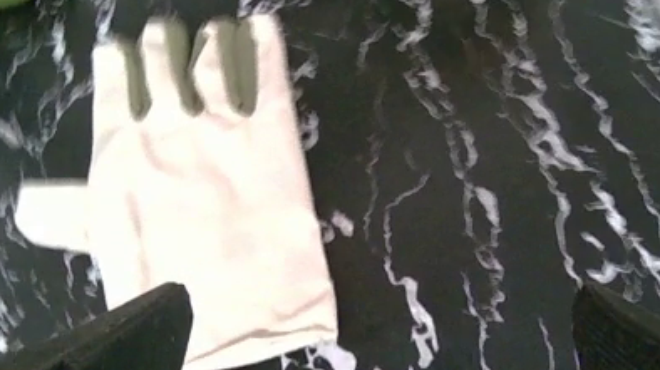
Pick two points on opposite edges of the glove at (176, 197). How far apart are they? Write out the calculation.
Real size ≈ 17.7 cm
Opposite edges: (20, 229), (305, 172)
Size in the image = √((305 − 20)² + (229 − 172)²) = 291 px
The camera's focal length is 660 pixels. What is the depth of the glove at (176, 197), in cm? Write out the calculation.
Depth = focal length × real size ÷ size in the image = 660 × 17.7 ÷ 291 = 40.1 cm
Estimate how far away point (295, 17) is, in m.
0.475
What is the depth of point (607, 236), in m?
0.383
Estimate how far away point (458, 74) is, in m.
0.443
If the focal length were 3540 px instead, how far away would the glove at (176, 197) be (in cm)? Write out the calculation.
Depth = focal length × real size ÷ size in the image = 3540 × 17.7 ÷ 291 = 215.3 cm
